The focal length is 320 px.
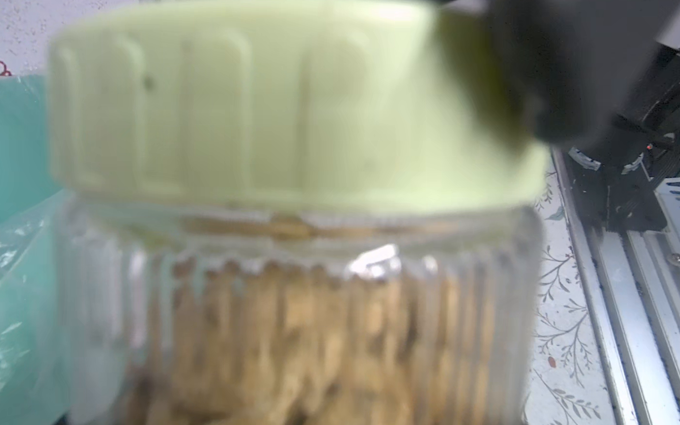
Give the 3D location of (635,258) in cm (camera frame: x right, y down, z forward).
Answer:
(29.5, 4.1, 38.1)

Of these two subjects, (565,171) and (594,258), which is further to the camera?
(565,171)

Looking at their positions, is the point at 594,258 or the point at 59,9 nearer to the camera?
the point at 594,258

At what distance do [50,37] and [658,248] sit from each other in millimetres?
863

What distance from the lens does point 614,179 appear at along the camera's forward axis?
1.376 feet

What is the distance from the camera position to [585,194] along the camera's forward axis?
419mm

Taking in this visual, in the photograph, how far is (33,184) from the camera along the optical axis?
24.3 centimetres

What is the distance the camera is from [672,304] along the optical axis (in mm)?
359

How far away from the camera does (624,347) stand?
33.8 centimetres

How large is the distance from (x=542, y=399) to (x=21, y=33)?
782 millimetres

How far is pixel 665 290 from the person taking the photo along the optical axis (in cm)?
36.6

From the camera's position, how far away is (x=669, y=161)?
0.409m

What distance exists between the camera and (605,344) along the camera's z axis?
33.7 centimetres

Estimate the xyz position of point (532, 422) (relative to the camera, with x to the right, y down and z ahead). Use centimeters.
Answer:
(15.3, 15.8, 30.7)

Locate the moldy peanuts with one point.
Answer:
(256, 369)

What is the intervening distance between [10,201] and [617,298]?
0.554 meters

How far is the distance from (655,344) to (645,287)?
0.051m
